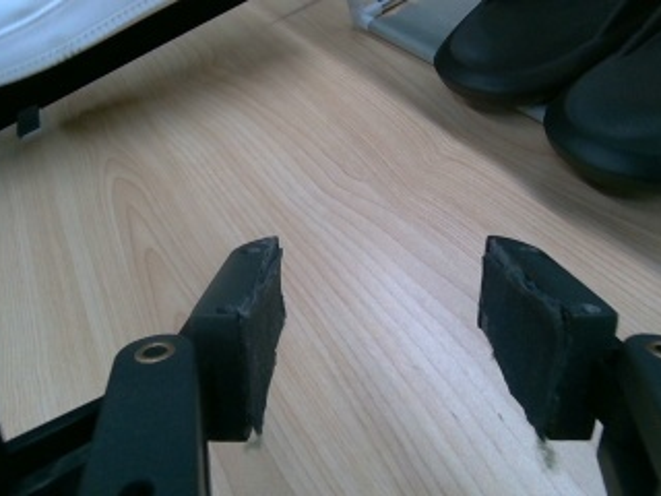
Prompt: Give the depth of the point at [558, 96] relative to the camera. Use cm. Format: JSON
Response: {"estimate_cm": 22.4}

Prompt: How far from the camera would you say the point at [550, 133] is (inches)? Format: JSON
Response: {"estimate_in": 8.5}

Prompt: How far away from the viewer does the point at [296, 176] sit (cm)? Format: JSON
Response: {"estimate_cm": 29.0}

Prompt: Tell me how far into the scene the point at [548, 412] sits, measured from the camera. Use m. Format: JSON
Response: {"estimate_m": 0.076}

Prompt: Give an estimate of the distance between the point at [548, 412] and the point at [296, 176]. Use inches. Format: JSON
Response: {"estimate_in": 9.2}

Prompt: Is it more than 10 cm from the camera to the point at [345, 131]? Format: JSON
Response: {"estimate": true}

